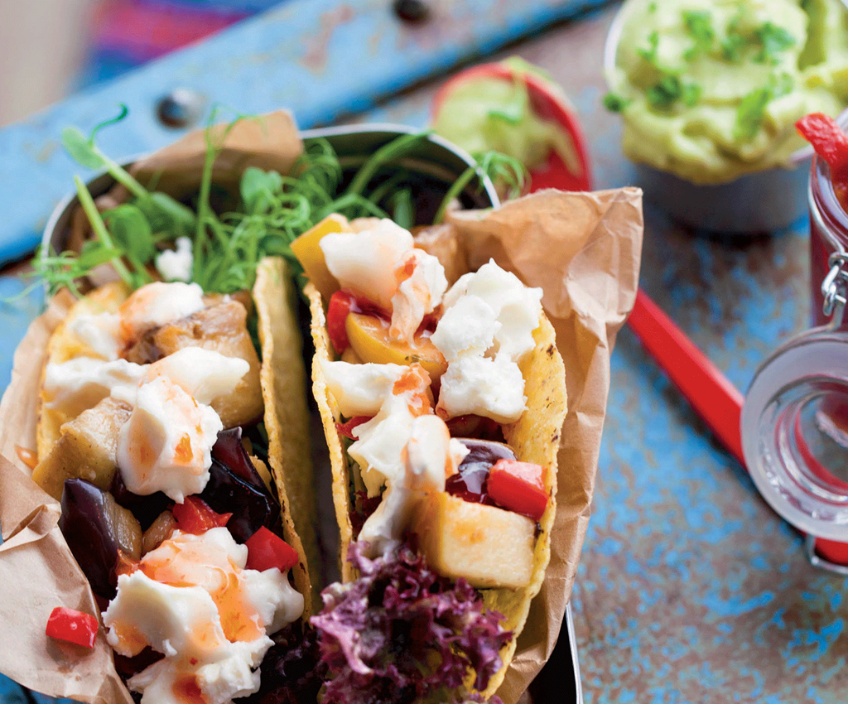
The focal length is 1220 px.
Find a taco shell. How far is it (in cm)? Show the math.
Position in the image: (518, 436)
Edge pixels: (308, 284), (549, 559)
Apparent span = √((549 − 308)² + (559 − 284)²) = 366 px
Physical span ≈ 9.3 cm
Depth = focal length × physical span / apparent span = 1220 × 9.3 / 366 = 31.0 cm
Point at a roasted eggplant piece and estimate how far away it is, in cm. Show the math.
Position in the image: (98, 532)
Edge pixels: (79, 479), (113, 595)
Apparent span = √((113 − 79)² + (595 − 479)²) = 121 px
Physical span ≈ 3.0 cm
Depth = focal length × physical span / apparent span = 1220 × 3.0 / 121 = 30.2 cm
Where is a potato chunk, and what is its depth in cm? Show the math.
Position in the image: (216, 339)
Edge pixels: (172, 322), (262, 402)
Apparent span = √((262 − 172)² + (402 − 322)²) = 120 px
Physical span ≈ 3.4 cm
Depth = focal length × physical span / apparent span = 1220 × 3.4 / 120 = 34.6 cm
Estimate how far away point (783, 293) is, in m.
0.426
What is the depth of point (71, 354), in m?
0.360
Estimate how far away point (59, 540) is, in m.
0.309
